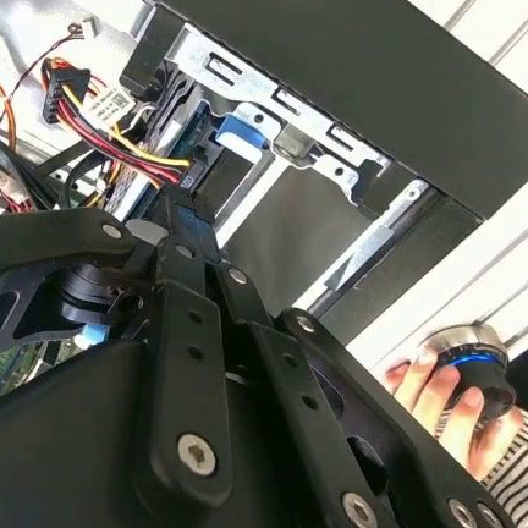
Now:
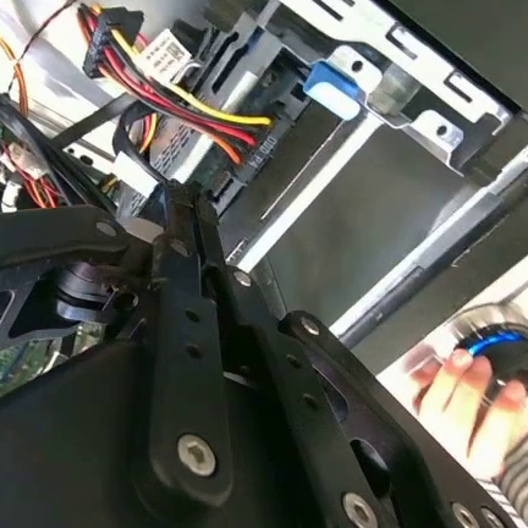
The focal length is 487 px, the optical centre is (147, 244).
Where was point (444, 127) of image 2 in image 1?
[340, 169]
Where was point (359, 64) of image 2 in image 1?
[260, 117]
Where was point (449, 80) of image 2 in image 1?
[330, 132]
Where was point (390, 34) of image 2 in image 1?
[275, 96]
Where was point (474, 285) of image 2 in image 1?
[376, 306]
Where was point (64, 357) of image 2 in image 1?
[47, 365]
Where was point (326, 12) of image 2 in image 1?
[220, 79]
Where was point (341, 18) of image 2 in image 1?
[233, 84]
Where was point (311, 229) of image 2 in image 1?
[268, 251]
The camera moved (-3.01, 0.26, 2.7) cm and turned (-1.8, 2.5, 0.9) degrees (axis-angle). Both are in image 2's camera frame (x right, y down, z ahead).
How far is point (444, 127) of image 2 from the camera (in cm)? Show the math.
Match in image 1: (340, 169)
Lens distortion: small
Corrected for the turn = (340, 169) rotated by (1.8, -2.5, -0.9) degrees = (315, 152)
Parallax in x = 315 − 444 = -129 px
Pixels from centre = 315 − 147 = 168 px
Depth = (focal length × move right − pixels from centre × move ahead) ÷ parallax = (487 × (-3.01) − 168 × 2.7) ÷ (-129) = (-1465.87 − 453.6) ÷ (-129) = -1919.47 ÷ (-129) = 14.9 cm
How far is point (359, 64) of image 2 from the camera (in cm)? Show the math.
Match in image 1: (260, 117)
Lens distortion: small
Corrected for the turn = (260, 117) rotated by (1.8, -2.5, -0.9) degrees = (237, 100)
Parallax in x = 237 − 359 = -122 px
Pixels from centre = 237 − 147 = 90 px
Depth = (focal length × move right − pixels from centre × move ahead) ÷ parallax = (487 × (-3.01) − 90 × 2.7) ÷ (-122) = (-1465.87 − 243) ÷ (-122) = -1708.87 ÷ (-122) = 14.0 cm
